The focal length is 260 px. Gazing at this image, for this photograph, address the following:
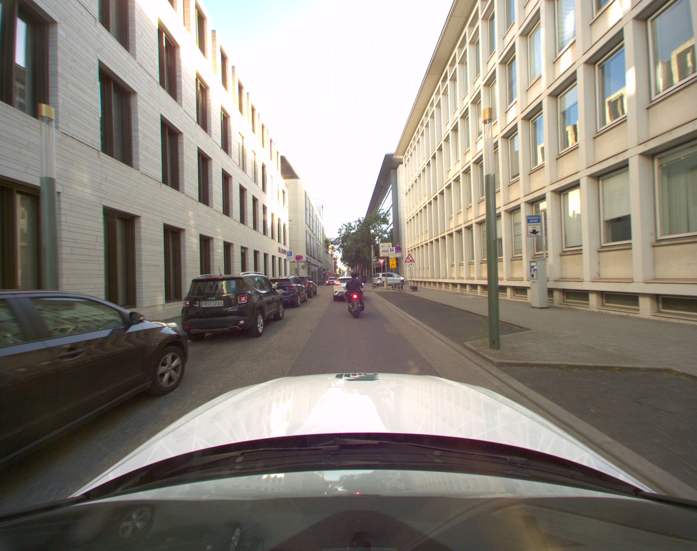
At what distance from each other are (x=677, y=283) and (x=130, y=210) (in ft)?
47.2

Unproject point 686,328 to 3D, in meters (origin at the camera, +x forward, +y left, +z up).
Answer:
(5.17, -6.61, -1.07)

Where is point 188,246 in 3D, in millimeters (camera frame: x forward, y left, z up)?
(11343, 7156, 1170)

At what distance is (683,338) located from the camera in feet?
15.4

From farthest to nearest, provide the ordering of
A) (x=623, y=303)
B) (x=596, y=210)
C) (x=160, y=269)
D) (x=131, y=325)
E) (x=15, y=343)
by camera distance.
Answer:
(x=160, y=269) > (x=596, y=210) > (x=623, y=303) > (x=131, y=325) > (x=15, y=343)

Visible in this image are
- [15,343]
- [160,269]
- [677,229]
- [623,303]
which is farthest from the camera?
[160,269]

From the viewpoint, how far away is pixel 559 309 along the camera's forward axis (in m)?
8.23

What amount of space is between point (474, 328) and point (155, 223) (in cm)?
1108

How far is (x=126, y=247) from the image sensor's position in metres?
8.61

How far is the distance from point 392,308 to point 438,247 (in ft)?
34.0

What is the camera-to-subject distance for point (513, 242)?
11275 mm

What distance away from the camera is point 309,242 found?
50.4m

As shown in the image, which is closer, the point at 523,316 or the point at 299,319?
the point at 523,316

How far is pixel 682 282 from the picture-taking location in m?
5.44

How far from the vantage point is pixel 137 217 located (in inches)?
343

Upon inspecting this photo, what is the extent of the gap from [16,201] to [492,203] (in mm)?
9868

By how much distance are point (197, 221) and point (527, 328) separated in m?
13.3

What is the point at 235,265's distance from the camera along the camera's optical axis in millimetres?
16074

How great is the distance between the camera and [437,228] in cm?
2050

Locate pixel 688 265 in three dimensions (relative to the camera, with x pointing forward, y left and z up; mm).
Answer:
(5488, -7059, 183)

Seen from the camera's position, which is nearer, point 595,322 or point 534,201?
point 595,322

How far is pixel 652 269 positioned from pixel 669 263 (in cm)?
35

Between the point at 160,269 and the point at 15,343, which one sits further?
the point at 160,269
